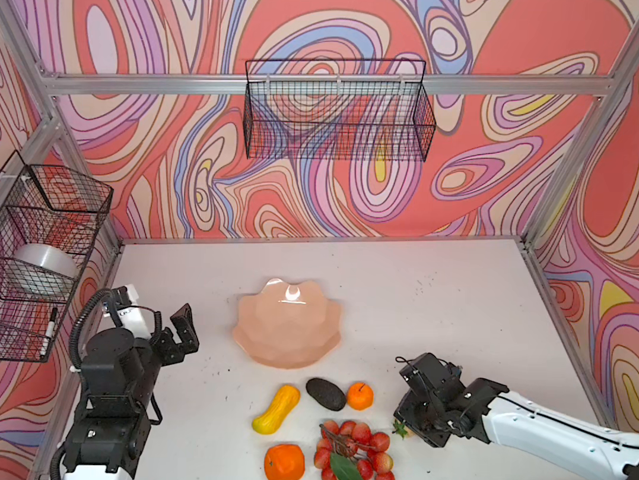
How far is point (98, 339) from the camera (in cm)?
54.7
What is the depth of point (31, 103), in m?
0.908
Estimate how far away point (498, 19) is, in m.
0.859
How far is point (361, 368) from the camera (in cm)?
98.3
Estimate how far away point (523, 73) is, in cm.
94.1
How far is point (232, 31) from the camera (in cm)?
87.2
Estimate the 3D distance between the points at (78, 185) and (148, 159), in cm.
25.7
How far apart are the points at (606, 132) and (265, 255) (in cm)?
87.9
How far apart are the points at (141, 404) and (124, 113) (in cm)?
71.0
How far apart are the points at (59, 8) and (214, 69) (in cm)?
30.0
